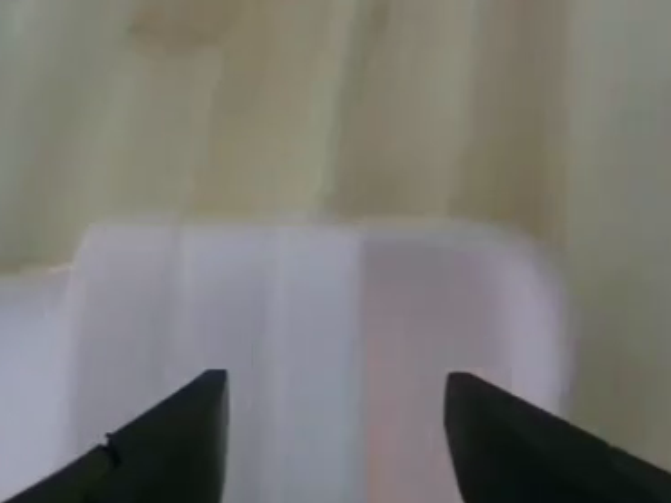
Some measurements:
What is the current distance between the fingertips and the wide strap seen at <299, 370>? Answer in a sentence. The wide strap seen at <299, 370> sits 34mm from the gripper's fingertips.
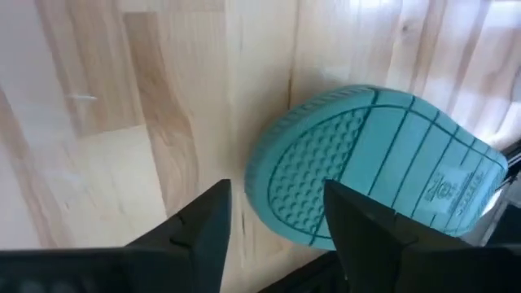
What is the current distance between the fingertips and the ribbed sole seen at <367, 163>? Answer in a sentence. The ribbed sole seen at <367, 163> sits 74mm from the gripper's fingertips.
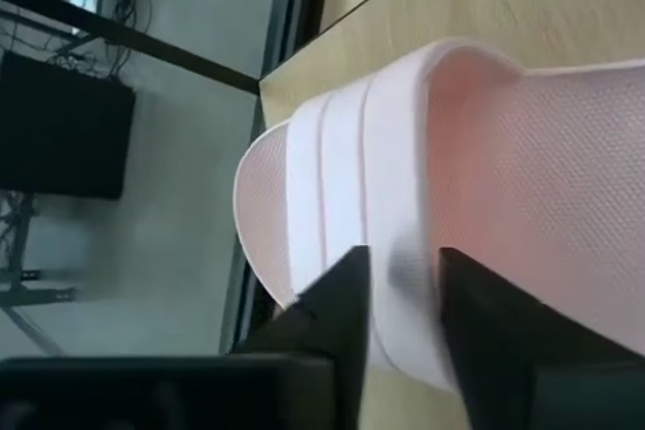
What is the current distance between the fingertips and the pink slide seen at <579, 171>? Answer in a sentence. The pink slide seen at <579, 171> sits 55mm from the gripper's fingertips.
